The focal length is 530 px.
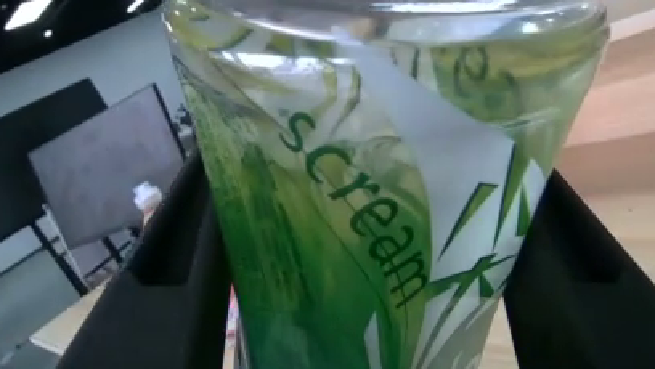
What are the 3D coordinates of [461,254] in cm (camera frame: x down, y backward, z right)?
(1.1, -8.5, 2.1)

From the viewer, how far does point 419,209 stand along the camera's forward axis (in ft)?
0.258

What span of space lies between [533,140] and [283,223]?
0.040m

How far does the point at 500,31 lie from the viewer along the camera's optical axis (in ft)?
0.231

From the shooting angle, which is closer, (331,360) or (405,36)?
(405,36)

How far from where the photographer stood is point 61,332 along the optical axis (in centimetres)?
106.5

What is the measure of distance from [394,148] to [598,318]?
3.8 centimetres

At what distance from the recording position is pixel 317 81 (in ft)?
0.224

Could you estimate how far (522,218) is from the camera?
8.9cm

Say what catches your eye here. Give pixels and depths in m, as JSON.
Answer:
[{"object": "bottle", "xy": [371, 180], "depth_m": 0.076}]

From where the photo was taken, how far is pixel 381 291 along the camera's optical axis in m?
0.086

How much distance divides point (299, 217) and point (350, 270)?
12mm

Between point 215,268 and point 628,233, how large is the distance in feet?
1.745

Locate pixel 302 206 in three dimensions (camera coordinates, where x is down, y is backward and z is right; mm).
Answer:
(3, -79, -4)

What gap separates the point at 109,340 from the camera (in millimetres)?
72

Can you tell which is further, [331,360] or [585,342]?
[331,360]

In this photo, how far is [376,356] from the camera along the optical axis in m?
0.093
